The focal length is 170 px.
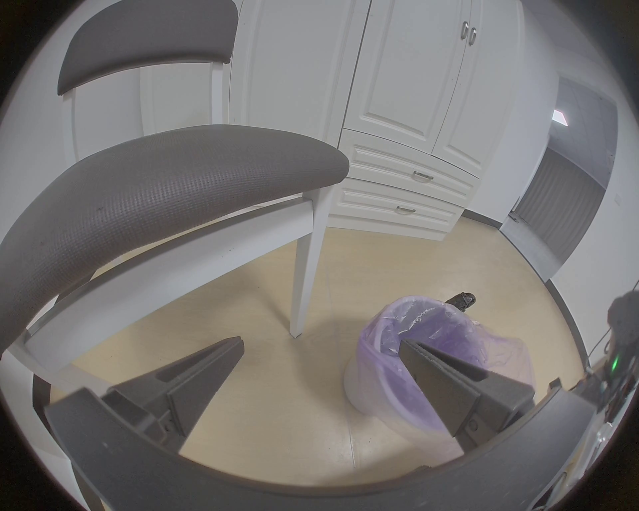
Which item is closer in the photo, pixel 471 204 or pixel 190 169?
pixel 190 169

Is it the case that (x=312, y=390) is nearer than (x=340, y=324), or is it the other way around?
(x=312, y=390)

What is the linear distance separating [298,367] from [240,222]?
39.7 cm

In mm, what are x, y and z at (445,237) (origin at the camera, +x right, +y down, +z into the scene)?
(889, -136, 1039)

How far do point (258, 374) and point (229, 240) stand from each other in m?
0.381

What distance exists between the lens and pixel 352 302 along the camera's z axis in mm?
554

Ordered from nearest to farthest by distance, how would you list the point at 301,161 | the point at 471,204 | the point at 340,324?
the point at 301,161
the point at 340,324
the point at 471,204

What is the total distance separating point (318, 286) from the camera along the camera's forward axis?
0.583m

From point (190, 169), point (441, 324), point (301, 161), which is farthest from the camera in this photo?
point (441, 324)

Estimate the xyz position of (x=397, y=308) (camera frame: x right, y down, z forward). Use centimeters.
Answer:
(13.5, 9.0, 27.3)

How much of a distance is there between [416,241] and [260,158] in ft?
3.300

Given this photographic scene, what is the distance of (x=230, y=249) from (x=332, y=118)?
612mm

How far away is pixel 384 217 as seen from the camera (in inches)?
32.04

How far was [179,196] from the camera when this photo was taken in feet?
0.206

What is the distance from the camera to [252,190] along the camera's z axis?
8.9cm

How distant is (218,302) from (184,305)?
0.111 metres

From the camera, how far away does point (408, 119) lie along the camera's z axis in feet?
1.623

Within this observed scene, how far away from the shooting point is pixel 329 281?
60.1 centimetres

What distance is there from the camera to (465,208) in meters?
0.781

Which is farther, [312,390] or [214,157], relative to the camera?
[312,390]

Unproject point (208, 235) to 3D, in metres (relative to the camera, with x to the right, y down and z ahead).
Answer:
(-0.077, -0.014, 0.108)

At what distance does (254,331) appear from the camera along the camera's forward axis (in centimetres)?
42.9

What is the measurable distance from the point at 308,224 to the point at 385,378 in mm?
215
